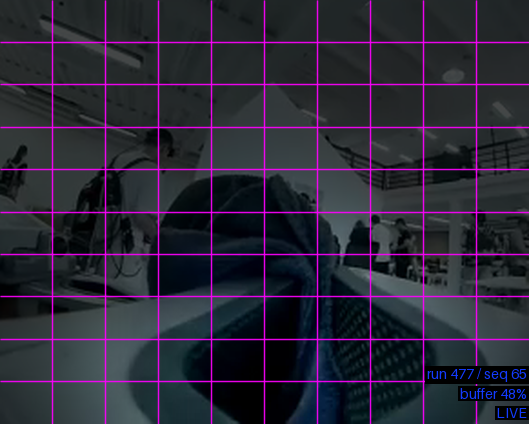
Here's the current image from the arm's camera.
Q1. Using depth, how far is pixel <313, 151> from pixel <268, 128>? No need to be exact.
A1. approx 110 cm

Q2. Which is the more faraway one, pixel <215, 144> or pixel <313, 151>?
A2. Pixel <313, 151>, I'd say.

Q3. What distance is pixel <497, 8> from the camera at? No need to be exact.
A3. I'd say 339 cm.

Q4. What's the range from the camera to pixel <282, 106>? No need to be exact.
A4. Approximately 473 cm.

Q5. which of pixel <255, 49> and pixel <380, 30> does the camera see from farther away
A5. I think pixel <380, 30>.

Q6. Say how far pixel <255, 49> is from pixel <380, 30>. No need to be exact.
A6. Around 521 cm, point to point.

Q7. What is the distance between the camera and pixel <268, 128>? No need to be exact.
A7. Pixel <268, 128> sits about 448 cm away.

